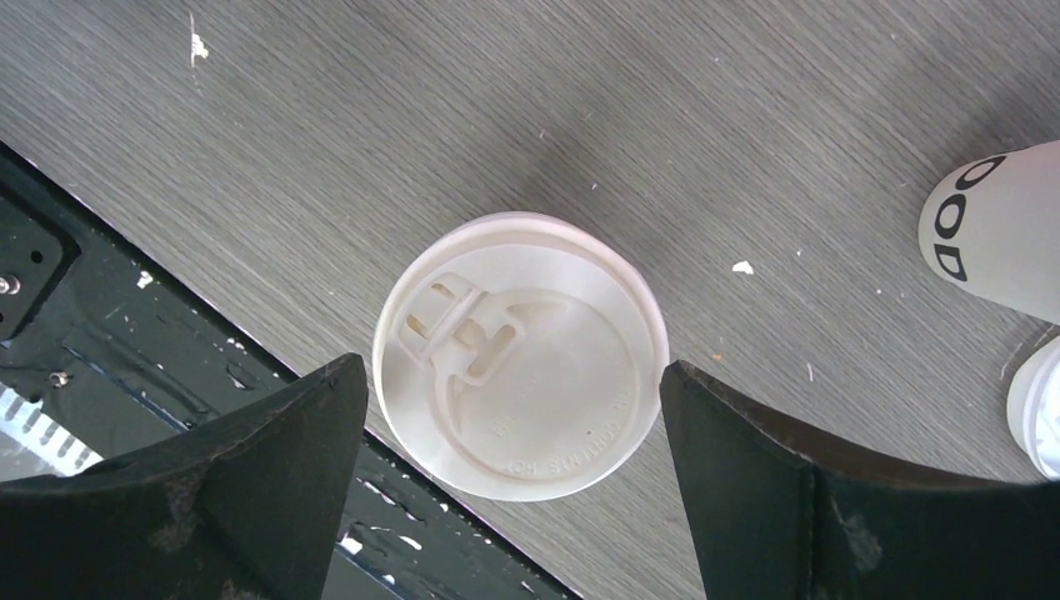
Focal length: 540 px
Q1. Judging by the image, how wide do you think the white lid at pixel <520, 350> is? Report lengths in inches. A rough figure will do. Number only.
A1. 3

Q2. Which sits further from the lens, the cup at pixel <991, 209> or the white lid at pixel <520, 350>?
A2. cup

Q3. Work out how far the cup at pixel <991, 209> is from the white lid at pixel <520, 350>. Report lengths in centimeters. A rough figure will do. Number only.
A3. 20

